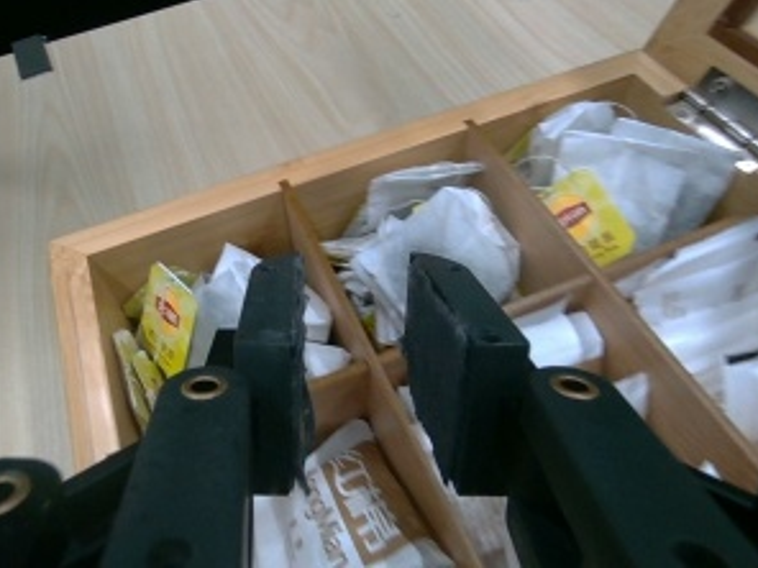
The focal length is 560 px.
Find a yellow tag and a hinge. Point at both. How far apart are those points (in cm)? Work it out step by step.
Yellow tag: pixel (170, 310), depth ≈ 17.6 cm
Hinge: pixel (731, 116), depth ≈ 18.8 cm
Offset in the image plane ≈ 19.8 cm
Depth offset = 18.8 − 17.6 = 1.2 cm
Straight-line distance = √(offset in the image plane² + depth offset²) = √(19.8² + 1.2²) = 19.8 cm
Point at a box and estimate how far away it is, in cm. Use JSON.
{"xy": [285, 205], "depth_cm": 19.0}
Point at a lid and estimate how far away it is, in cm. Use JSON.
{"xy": [756, 19], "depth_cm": 18.7}
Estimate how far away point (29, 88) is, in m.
0.355
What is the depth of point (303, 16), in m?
0.377
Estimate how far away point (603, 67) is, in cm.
20.8
